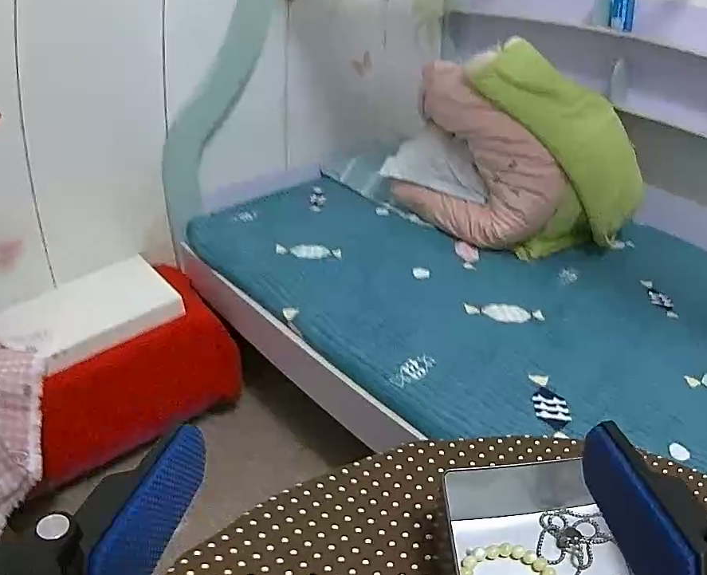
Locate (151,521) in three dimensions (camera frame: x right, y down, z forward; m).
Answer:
(-0.043, 0.048, 0.087)

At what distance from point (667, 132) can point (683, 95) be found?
0.146 meters

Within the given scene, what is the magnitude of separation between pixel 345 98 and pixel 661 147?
107.2 centimetres

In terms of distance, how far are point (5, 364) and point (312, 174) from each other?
3.689ft

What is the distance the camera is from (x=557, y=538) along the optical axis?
11.54 inches

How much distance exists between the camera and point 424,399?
2.655 feet

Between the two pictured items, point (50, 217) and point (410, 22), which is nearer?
point (50, 217)

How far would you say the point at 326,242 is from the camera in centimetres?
128.1

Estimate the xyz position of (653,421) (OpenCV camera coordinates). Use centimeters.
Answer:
(52.8, 24.0, 72.8)

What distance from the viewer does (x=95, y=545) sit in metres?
0.068

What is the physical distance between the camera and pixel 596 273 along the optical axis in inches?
46.14

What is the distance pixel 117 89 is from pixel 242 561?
46.30 inches

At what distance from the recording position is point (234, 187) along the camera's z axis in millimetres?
1443

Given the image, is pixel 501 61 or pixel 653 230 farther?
pixel 653 230

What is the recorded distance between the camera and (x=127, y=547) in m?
0.076

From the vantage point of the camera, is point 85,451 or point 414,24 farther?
point 414,24

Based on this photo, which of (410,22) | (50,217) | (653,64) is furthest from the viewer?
(410,22)

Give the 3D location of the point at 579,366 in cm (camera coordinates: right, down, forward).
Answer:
(43.4, 15.4, 86.7)

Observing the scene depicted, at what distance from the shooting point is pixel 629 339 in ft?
3.053

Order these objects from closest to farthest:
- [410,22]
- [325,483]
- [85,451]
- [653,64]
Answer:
[325,483]
[85,451]
[653,64]
[410,22]

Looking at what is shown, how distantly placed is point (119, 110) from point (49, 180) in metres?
0.254

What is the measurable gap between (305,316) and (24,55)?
0.932m

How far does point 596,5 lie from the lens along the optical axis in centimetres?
122.0
